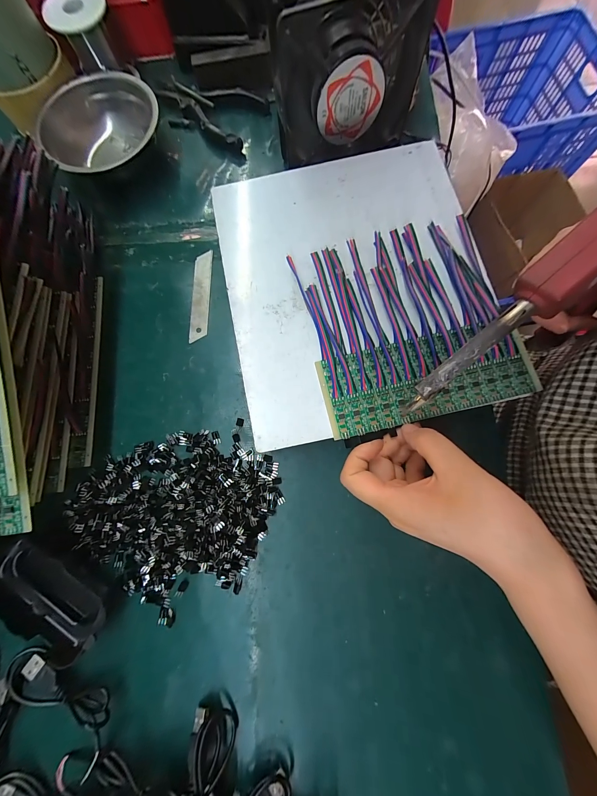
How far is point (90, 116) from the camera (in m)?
0.276
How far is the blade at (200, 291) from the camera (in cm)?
27.5
